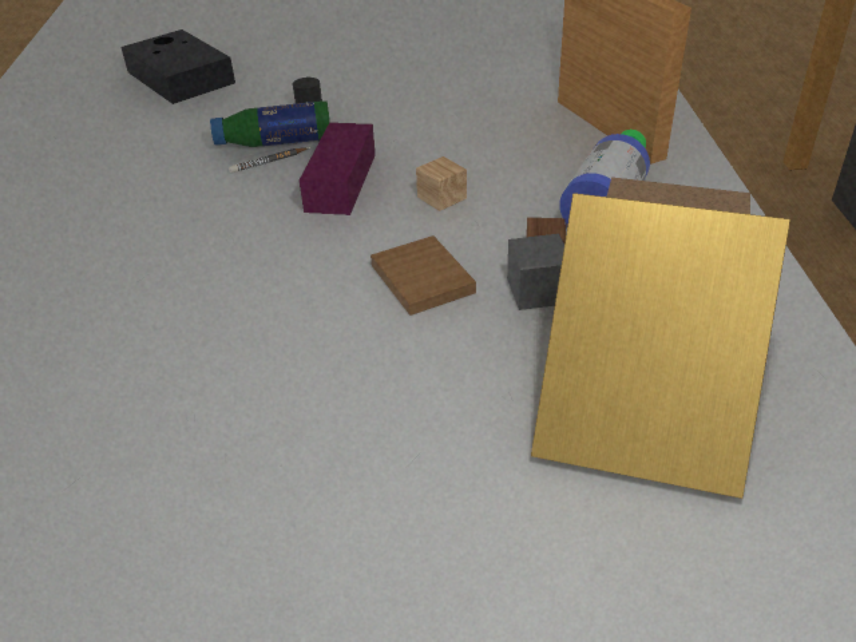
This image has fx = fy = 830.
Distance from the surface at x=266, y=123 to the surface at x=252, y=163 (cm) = 5.0
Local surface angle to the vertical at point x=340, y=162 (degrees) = 90
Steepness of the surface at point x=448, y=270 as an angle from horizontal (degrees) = 0
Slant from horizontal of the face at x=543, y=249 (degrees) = 0
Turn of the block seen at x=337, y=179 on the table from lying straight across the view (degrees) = 81
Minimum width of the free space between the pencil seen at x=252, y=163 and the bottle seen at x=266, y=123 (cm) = 1.1
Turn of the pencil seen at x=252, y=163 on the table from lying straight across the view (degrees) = 29
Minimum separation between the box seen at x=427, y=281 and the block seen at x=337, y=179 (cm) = 9.1
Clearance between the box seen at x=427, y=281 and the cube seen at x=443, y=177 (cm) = 6.1
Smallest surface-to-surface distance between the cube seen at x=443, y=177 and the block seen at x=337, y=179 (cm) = 6.2
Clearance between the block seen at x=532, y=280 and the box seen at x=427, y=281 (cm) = 3.1
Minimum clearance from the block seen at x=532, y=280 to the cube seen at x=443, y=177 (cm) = 13.1
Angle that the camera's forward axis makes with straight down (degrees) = 50
